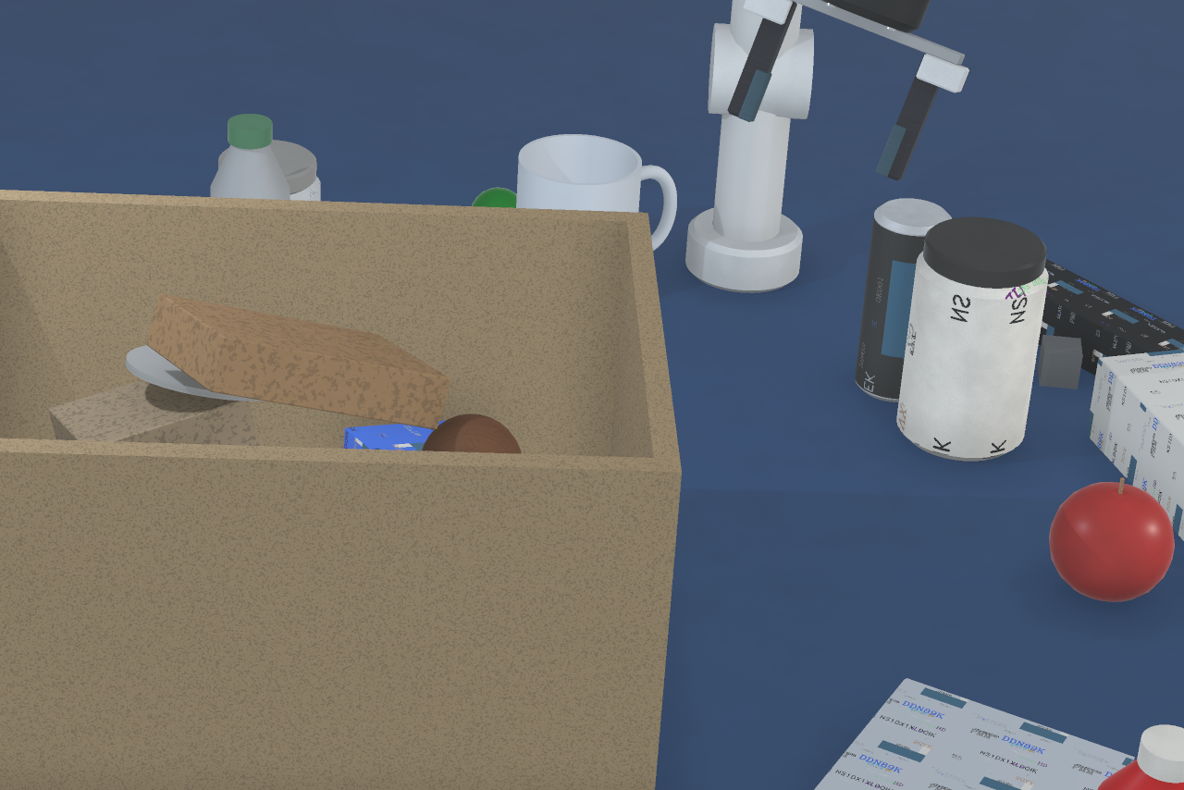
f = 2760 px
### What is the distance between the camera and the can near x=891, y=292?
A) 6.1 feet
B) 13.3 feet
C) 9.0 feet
A

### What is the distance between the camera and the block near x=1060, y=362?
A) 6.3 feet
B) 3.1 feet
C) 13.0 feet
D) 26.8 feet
A

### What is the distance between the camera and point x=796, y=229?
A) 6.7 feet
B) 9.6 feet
A

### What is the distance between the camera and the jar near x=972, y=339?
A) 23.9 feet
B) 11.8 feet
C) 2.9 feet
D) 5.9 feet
D

